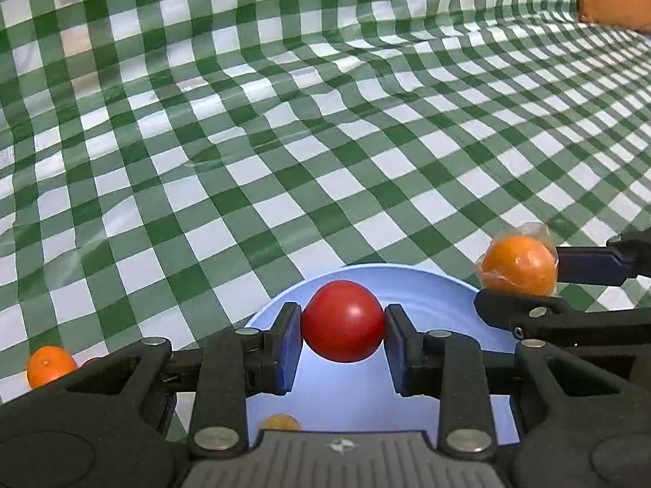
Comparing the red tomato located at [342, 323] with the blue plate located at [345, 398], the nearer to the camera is the red tomato.
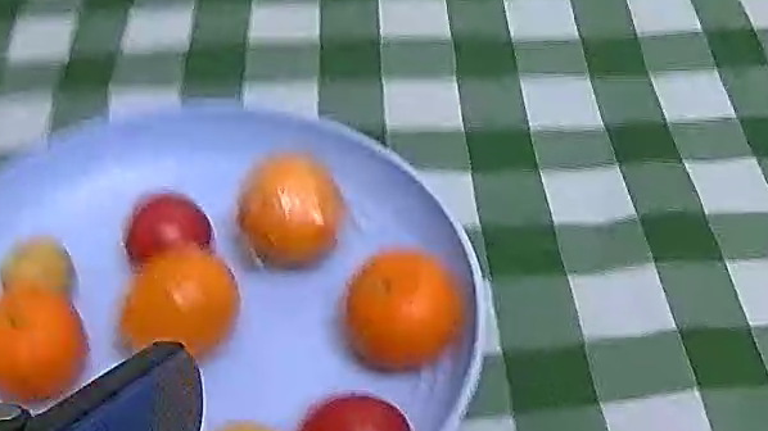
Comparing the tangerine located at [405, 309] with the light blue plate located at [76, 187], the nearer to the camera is the tangerine.
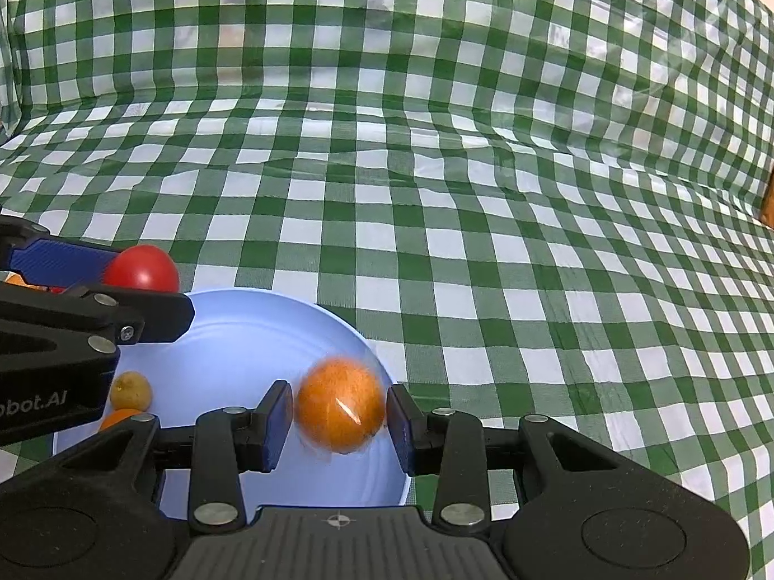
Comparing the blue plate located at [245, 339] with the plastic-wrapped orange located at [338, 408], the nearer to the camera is the plastic-wrapped orange.
